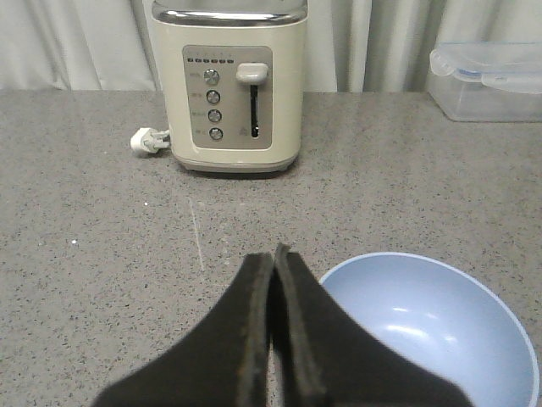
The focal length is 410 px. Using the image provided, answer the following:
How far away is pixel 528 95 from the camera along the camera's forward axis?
1.838 ft

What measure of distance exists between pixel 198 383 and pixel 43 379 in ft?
0.950

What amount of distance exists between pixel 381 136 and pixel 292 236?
23.7 centimetres

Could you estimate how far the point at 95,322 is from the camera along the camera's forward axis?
0.325 m

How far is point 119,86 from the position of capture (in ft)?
2.245

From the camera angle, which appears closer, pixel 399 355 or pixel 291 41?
pixel 399 355

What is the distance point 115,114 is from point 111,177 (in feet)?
0.558

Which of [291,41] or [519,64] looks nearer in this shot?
[291,41]

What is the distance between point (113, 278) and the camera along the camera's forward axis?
1.185 feet

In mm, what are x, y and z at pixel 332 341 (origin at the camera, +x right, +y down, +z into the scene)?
(11, 27, 73)

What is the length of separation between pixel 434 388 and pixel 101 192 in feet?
1.482

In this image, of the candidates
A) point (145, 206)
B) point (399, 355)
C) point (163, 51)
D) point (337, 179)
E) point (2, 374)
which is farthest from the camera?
point (337, 179)

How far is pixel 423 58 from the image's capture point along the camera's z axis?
680 mm

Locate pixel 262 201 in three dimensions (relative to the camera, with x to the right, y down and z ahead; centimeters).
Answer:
(-0.9, 1.8, 44.7)

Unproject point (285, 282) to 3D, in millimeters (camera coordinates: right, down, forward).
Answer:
(3, 23, 99)

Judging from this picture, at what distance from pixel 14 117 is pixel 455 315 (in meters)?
0.619

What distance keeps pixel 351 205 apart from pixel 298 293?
0.359 meters

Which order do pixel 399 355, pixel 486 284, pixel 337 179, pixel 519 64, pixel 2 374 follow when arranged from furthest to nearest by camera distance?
1. pixel 519 64
2. pixel 337 179
3. pixel 486 284
4. pixel 2 374
5. pixel 399 355

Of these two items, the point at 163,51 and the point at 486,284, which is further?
the point at 163,51

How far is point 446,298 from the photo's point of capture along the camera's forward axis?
0.305 metres

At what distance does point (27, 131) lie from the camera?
22.55 inches

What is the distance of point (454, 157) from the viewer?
52.0 cm

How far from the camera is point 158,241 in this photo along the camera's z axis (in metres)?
0.398
